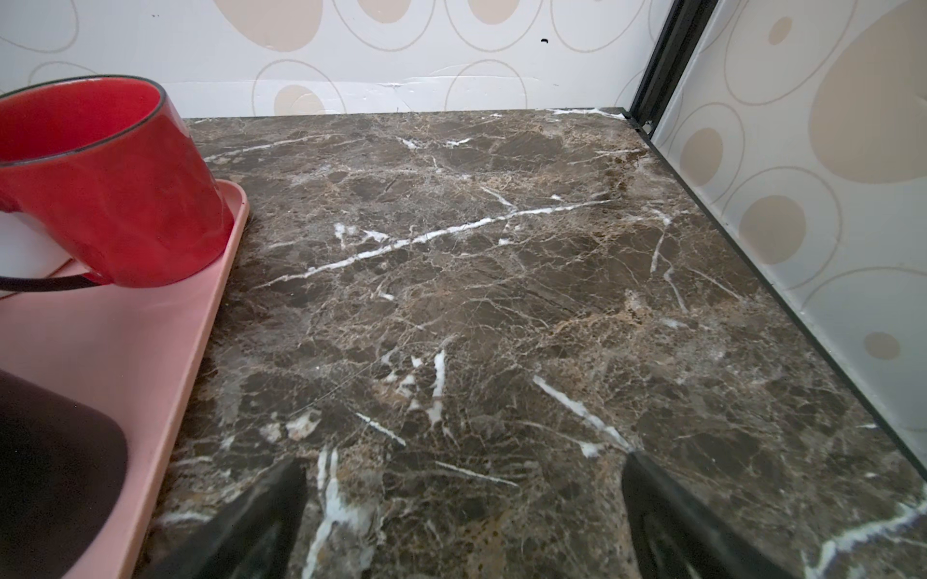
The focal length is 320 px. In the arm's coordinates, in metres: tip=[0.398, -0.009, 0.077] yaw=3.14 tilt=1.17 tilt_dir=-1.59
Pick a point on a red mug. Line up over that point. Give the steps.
Red mug: at (104, 172)
Where the gripper would land: (456, 508)
Error right in the picture ≈ -0.167 m
Error up in the picture ≈ 0.118 m
Picture right, in the arm's axes = (cos(yaw), sin(yaw)) = (cos(3.14), sin(3.14)) = (-1.000, 0.002)
Picture up, in the arm's axes = (-sin(yaw), cos(yaw)) = (-0.002, -1.000)
Move = error right × picture right + error up × picture up = -0.167 × (-1.000, 0.002) + 0.118 × (-0.002, -1.000) = (0.167, -0.118) m
Target = tip + move = (0.398, -0.009) + (0.167, -0.118) = (0.565, -0.127) m
Distance to move = √(0.167² + (-0.118)²) = 0.204 m
Lined up before the move (within 0.02 m)? 0.204 ≥ 0.02, so no
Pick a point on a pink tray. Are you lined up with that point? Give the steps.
Pink tray: at (107, 344)
Where the gripper would land: (456, 508)
Error right in the picture ≈ -0.195 m
Error up in the picture ≈ 0.074 m
Picture right, in the arm's axes = (cos(yaw), sin(yaw)) = (cos(3.14), sin(3.14)) = (-1.000, 0.002)
Picture up, in the arm's axes = (-sin(yaw), cos(yaw)) = (-0.002, -1.000)
Move = error right × picture right + error up × picture up = -0.195 × (-1.000, 0.002) + 0.074 × (-0.002, -1.000) = (0.195, -0.074) m
Target = tip + move = (0.398, -0.009) + (0.195, -0.074) = (0.593, -0.083) m
Distance to move = √(0.195² + (-0.074)²) = 0.209 m
Lined up (within 0.02 m)? 0.209 ≥ 0.02, so no
